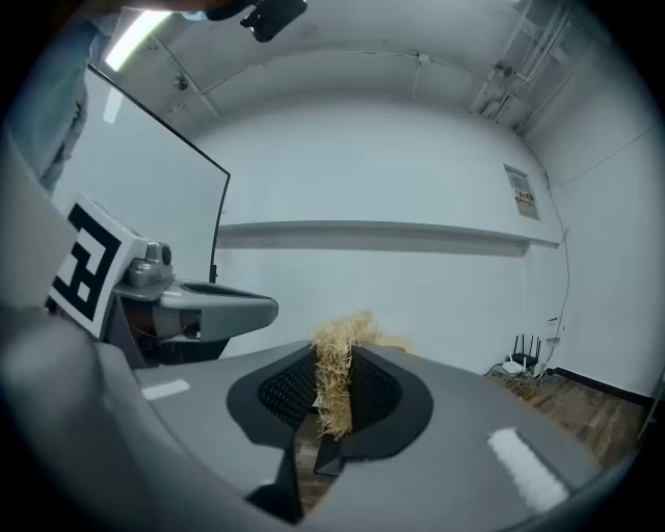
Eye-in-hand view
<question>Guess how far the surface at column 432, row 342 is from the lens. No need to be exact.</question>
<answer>37 in</answer>
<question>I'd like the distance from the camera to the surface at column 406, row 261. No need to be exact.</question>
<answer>40 in</answer>
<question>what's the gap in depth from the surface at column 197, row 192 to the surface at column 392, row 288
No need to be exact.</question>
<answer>15 in</answer>
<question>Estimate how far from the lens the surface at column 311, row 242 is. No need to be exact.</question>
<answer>44 in</answer>
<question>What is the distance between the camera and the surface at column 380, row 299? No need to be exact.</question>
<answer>40 in</answer>
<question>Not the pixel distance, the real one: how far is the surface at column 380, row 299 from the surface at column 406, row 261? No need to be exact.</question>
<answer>13 in</answer>
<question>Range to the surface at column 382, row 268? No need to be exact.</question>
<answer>41 in</answer>
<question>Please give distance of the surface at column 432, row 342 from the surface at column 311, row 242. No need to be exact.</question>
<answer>44 in</answer>
